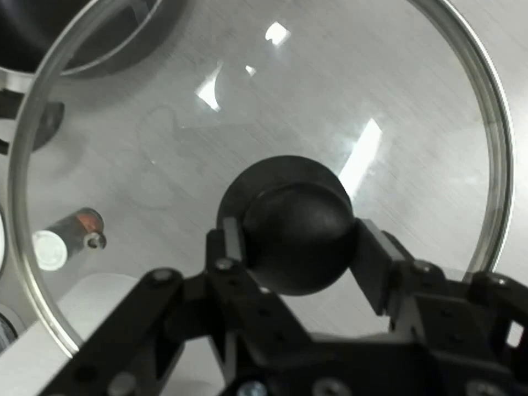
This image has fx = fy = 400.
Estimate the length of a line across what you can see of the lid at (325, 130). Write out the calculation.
True size: about 24.3 cm
Edges: (7, 191), (504, 96)
Size in the image = sqrt((504 - 7)^2 + (191 - 96)^2) = 506 px
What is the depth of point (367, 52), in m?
0.397
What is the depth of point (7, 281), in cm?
52.3
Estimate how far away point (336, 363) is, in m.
0.079
